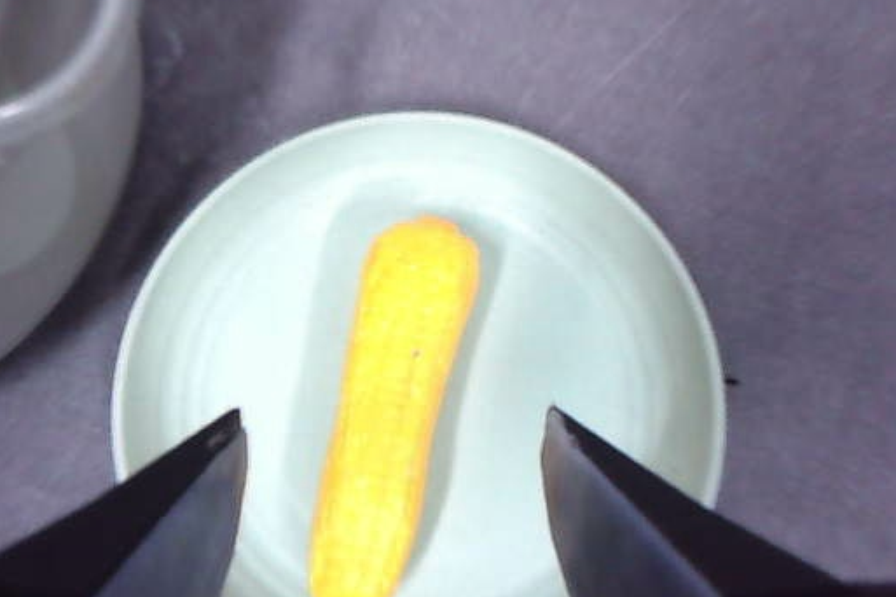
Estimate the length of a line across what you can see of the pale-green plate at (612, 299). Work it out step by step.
Real size ≈ 19.9 cm
Edges: (112, 404), (725, 404)
Size in the image = 725 − 112 = 613 px
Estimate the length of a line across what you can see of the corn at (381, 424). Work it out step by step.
Real size ≈ 3.0 cm
Edges: (337, 413), (432, 437)
Size in the image = √((432 − 337)² + (437 − 413)²) = 98 px
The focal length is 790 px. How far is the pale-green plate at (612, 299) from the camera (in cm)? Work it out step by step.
Distance from the camera = focal length × real size ÷ size in the image = 790 × 19.9 ÷ 613 = 25.6 cm
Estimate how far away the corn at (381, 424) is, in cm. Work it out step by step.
Distance from the camera = focal length × real size ÷ size in the image = 790 × 3.0 ÷ 98 = 24.2 cm
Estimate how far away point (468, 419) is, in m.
0.28
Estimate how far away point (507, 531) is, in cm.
26.9
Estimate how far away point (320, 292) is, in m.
0.29
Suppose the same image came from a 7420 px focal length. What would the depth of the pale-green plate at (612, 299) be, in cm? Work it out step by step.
Distance from the camera = focal length × real size ÷ size in the image = 7420 × 19.9 ÷ 613 = 240.9 cm
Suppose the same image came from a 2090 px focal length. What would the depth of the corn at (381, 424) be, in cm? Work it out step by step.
Distance from the camera = focal length × real size ÷ size in the image = 2090 × 3.0 ÷ 98 = 64.0 cm
